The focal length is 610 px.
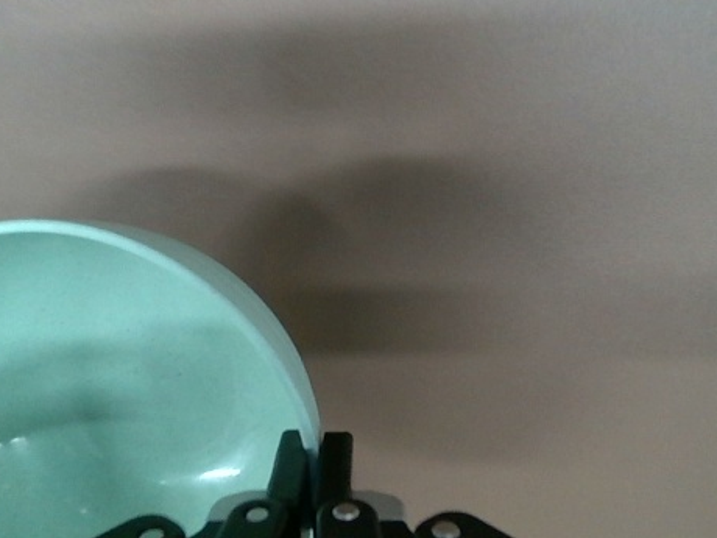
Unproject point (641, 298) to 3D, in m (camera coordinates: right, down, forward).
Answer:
(0.103, 0.011, 0.220)

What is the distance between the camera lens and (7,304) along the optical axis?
172 mm

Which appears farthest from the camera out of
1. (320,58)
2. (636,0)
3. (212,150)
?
(212,150)

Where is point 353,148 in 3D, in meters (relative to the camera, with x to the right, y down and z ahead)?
(-0.002, -0.043, 0.216)

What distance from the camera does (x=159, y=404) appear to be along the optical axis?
0.200m

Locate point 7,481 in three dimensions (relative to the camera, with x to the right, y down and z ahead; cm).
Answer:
(-10.7, 6.5, 18.5)

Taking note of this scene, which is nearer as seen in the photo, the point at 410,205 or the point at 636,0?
the point at 636,0

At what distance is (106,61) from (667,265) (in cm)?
21.6

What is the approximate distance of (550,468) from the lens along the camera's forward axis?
0.260m

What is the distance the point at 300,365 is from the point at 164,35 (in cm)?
13.1

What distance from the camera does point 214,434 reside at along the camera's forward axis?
20.0 centimetres

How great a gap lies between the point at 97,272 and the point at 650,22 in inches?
7.25

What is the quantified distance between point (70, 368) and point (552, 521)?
0.211m

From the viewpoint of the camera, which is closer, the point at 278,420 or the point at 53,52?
the point at 278,420

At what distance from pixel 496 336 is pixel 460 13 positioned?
0.120 m

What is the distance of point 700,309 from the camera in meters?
0.218

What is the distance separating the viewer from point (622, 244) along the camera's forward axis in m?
0.213

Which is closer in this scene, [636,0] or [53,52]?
[636,0]

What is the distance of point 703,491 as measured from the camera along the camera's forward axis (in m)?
0.251

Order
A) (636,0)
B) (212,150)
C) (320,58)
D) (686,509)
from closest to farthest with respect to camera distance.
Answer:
(636,0), (320,58), (212,150), (686,509)

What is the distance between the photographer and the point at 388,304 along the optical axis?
0.240 meters

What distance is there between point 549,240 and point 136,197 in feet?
0.525

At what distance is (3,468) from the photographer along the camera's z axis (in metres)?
0.185
